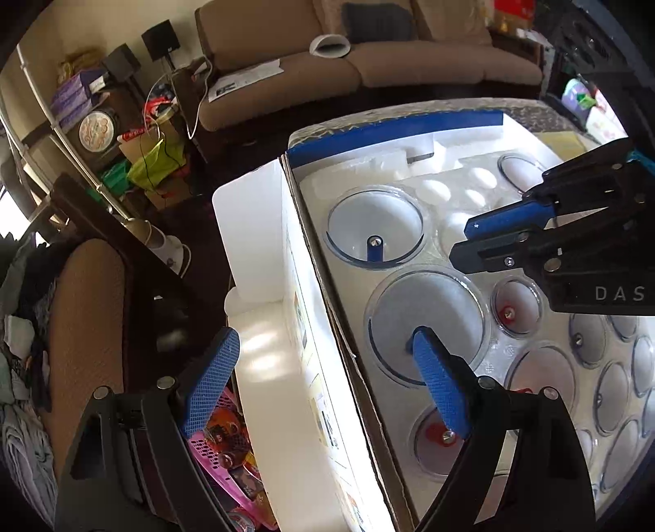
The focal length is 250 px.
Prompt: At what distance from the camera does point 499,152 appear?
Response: approx. 20.2 cm

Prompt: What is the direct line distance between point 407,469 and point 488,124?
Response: approx. 33.1 cm

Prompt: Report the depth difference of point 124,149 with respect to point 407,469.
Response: approx. 67.2 cm

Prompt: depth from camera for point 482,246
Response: approx. 10.6 cm

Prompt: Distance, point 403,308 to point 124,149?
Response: approx. 124.1 cm

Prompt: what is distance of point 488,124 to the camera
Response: approx. 21.7 cm

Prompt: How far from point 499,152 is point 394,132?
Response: approx. 11.7 cm

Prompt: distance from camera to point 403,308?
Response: approx. 14.1 cm

